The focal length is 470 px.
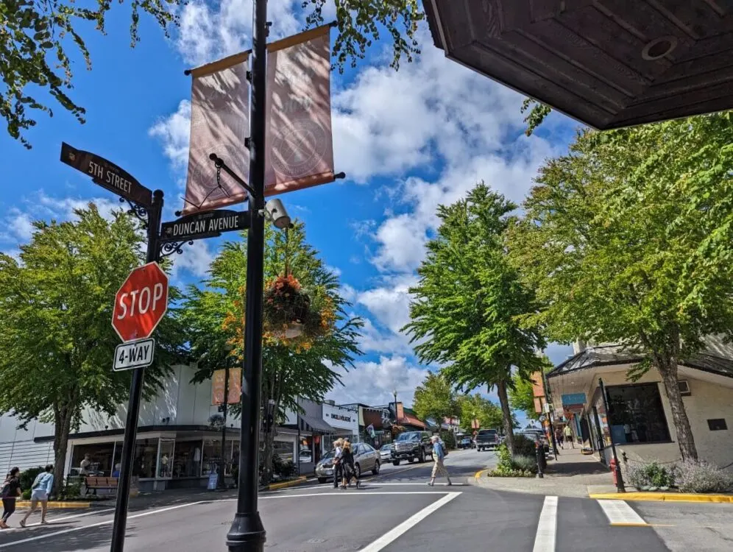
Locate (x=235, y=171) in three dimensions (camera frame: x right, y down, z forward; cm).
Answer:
(-141, -113, 509)

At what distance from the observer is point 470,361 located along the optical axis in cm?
1855

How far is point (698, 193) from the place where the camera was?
801 centimetres

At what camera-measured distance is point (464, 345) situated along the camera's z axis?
60.5ft

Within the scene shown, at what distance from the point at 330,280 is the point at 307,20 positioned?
20.2m

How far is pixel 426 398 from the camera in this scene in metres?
64.8

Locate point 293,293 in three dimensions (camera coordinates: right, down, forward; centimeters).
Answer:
(-103, 24, 660)

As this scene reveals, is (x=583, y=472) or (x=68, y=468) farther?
(x=68, y=468)

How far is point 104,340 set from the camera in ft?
65.3

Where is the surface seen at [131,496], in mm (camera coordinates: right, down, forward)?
(-9940, 9318, 19891)

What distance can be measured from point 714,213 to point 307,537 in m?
9.28

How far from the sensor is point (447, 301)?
18938mm

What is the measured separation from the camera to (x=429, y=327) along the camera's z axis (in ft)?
65.7

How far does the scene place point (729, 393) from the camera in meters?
16.6

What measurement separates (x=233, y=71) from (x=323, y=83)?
1.12m

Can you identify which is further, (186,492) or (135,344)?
(186,492)

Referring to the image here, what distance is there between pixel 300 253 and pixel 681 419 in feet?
56.9

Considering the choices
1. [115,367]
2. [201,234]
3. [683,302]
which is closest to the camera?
[115,367]

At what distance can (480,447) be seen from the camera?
43.9 m

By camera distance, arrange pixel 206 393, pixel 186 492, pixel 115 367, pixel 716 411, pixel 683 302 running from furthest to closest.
pixel 206 393
pixel 186 492
pixel 716 411
pixel 683 302
pixel 115 367

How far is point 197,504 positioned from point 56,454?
30.7ft

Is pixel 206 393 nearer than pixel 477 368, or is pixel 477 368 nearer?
pixel 477 368

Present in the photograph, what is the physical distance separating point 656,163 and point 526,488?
34.3 ft
